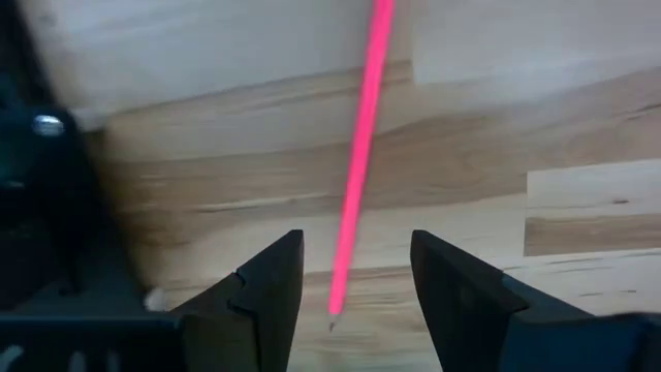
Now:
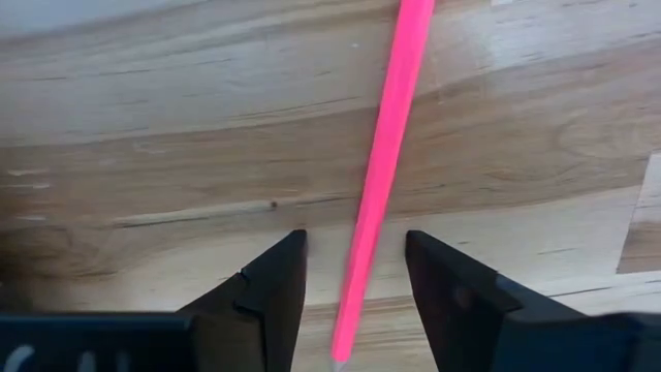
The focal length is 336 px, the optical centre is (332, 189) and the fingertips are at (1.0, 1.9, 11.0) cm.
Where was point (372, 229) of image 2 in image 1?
[352, 218]
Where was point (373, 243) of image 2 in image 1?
[354, 228]
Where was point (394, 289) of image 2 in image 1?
[372, 262]
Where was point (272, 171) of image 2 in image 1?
[290, 178]
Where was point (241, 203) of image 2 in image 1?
[272, 198]
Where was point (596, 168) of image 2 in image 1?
[495, 181]
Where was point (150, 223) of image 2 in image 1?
[218, 210]
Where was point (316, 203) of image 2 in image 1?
[319, 199]
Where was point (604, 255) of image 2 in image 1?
[512, 241]
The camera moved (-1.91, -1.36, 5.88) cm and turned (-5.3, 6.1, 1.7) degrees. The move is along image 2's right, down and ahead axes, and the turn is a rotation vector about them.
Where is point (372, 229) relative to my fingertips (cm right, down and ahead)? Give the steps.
Match in image 1: (352, 218)
Lens distortion: small
Corrected for the turn = (352, 218) rotated by (5.3, -6.1, -1.7) degrees = (317, 187)
Shift in x = 317 − 372 = -55 px
Pixels from centre = 317 − 332 = -15 px
Depth = (focal length × move right − pixels from centre × move ahead) / shift = (336 × (-1.91) − (-15) × 5.88) / (-55) = (-641.76 − (-88.2)) / (-55) = -553.56 / (-55) = 10.1 cm
Right of the camera = (x − centre x) × depth / focal length = (372 − 332) × 10.1 / 336 = 1.2 cm
Down from the camera = (y − centre y) × depth / focal length = (229 − 189) × 10.1 / 336 = 1.2 cm
Offset = (right, down, depth) − fingertips = (1.2, 1.2, 10.1) − (1.0, 1.9, 11.0) = (0.2, -0.7, -0.9) cm
Would the fingertips close on that exact spot? yes
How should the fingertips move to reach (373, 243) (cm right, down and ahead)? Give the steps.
Match in image 1: (354, 228)
Lens distortion: small
Corrected for the turn = (354, 228) rotated by (5.3, -6.1, -1.7) degrees = (319, 197)
Shift in x = 319 − 373 = -54 px
Pixels from centre = 319 − 332 = -13 px
Depth = (focal length × move right − pixels from centre × move ahead) / shift = (336 × (-1.91) − (-13) × 5.88) / (-54) = (-641.76 − (-76.44)) / (-54) = -565.32 / (-54) = 10.5 cm
Right of the camera = (x − centre x) × depth / focal length = (373 − 332) × 10.5 / 336 = 1.3 cm
Down from the camera = (y − centre y) × depth / focal length = (243 − 189) × 10.5 / 336 = 1.7 cm
Offset = (right, down, depth) − fingertips = (1.3, 1.7, 10.5) − (1.0, 1.9, 11.0) = (0.3, -0.2, -0.5) cm
Would the fingertips close on that exact spot? yes
